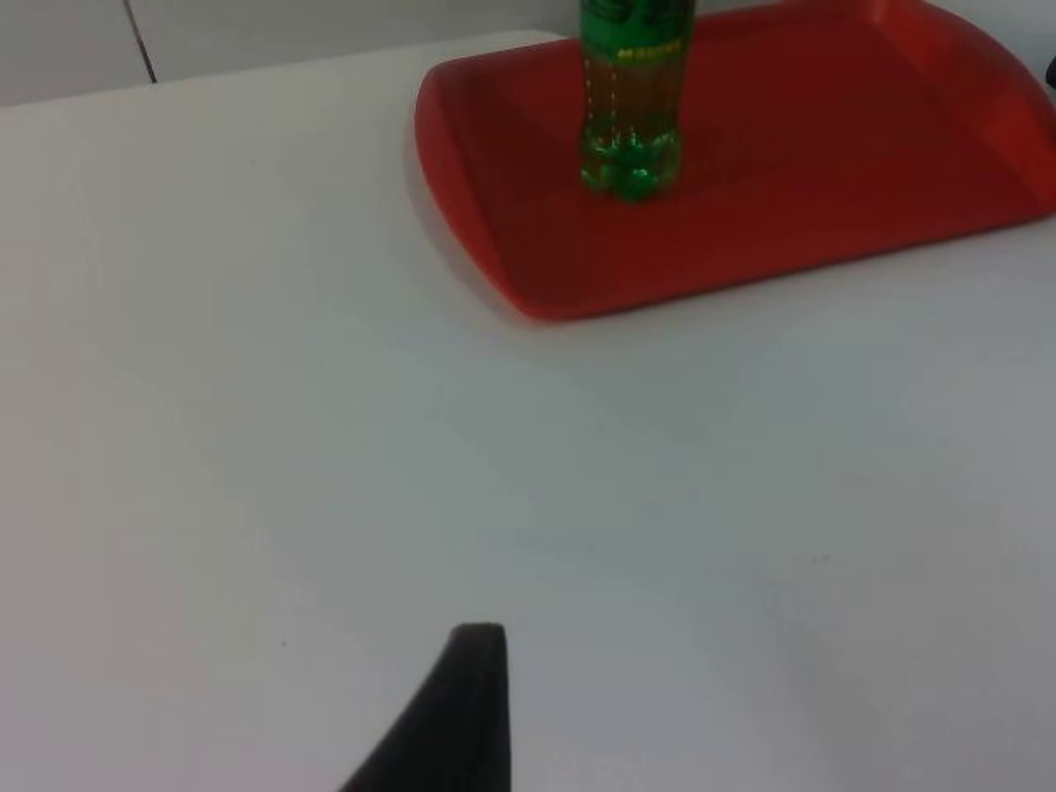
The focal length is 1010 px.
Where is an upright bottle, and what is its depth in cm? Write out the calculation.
Pixel: (629, 99)
Edges: (584, 100), (680, 100)
Size in the image = 680 - 584 = 96 px
Physical size ≈ 5.4 cm
Distance = focal length · physical size / size in the image = 1010 · 5.4 / 96 = 56.8 cm
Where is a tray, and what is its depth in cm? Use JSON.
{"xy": [791, 216], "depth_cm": 60.4}
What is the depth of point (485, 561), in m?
0.458
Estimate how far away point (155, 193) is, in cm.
63.5
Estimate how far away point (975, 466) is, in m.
0.489
